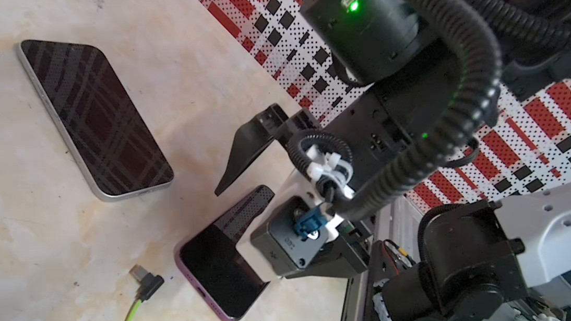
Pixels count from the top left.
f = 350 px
How long is the phone located at x=111, y=143 physically? No need to be exact. Tell me briefly.
Answer:
I'd say 6in.
From where this photo was taken, how far away is the phone located at x=111, y=143? No need to be exact. Tell me briefly.
Answer:
Close to 11in.
